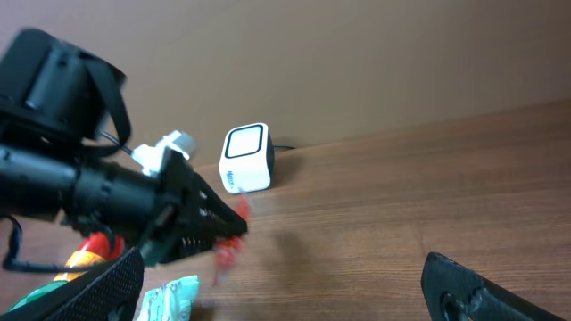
How far forward is the small white box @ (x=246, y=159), measured from the fingertips along where the gripper points? Use a full sentence.
In the pointing direction, the distance still to close between the jaws and the small white box is 387 mm.
Does the small white box appear on the right-hand side relative to the gripper? True or false?
False.
